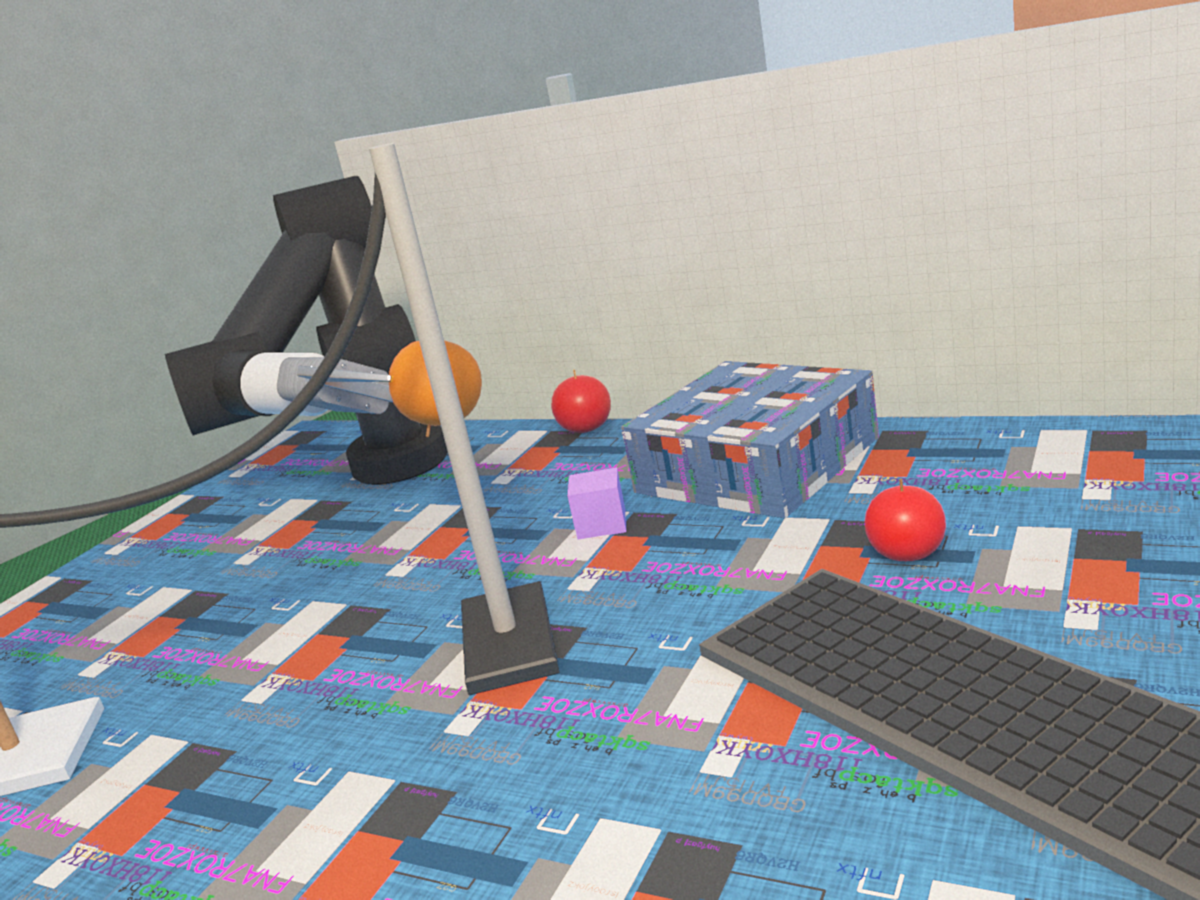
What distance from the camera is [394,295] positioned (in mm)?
1645

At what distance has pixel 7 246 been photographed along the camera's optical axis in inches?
123.20

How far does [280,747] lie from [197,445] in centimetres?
307.1

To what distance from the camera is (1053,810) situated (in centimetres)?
57.1

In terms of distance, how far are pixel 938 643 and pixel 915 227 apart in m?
0.69

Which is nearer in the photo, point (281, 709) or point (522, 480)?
point (281, 709)

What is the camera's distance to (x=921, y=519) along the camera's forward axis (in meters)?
0.83

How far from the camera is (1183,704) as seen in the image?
647 mm

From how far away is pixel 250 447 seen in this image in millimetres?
767

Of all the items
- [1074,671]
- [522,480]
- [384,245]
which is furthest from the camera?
[384,245]

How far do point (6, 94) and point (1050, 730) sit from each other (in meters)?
3.35

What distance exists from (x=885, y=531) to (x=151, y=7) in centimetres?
330.9

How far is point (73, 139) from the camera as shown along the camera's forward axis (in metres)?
3.23

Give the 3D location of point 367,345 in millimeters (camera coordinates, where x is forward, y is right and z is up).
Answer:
(1174, -252, 113)

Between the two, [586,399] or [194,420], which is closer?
[194,420]

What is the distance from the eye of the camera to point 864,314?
1343mm

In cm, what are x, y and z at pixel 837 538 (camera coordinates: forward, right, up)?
(91.2, 20.0, -7.4)
